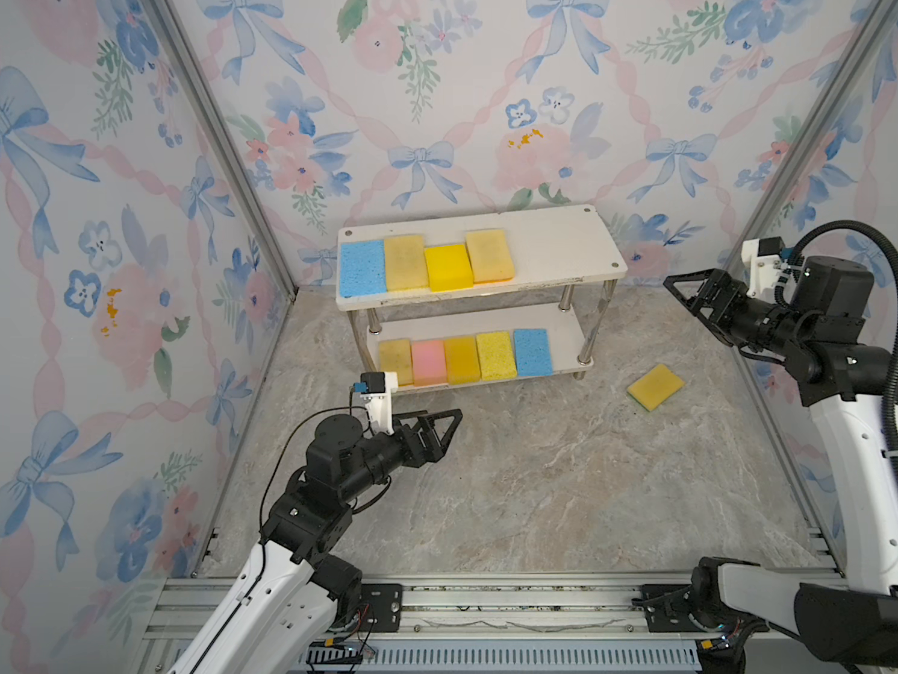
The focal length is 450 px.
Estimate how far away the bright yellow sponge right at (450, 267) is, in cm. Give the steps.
Actual span ≈ 7.4 cm
Endpoints: (427, 270), (472, 264)
Apparent span = sqrt((472 - 427)^2 + (270 - 264)^2) = 45 px
Depth = focal length * actual span / apparent span = 450 * 7.4 / 45 = 74.0 cm
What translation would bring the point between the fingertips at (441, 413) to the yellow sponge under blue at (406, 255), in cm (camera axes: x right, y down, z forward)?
-6.4, -26.2, 5.0
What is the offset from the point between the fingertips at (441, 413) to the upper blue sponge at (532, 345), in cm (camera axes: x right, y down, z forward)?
17.9, -10.2, 29.4
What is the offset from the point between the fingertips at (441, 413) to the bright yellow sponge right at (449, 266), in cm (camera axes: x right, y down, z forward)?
1.1, -23.9, 2.6
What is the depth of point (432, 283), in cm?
73.8
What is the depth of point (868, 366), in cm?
45.9
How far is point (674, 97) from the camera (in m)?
0.890
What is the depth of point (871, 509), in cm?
40.8
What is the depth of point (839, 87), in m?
0.832
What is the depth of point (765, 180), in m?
1.016
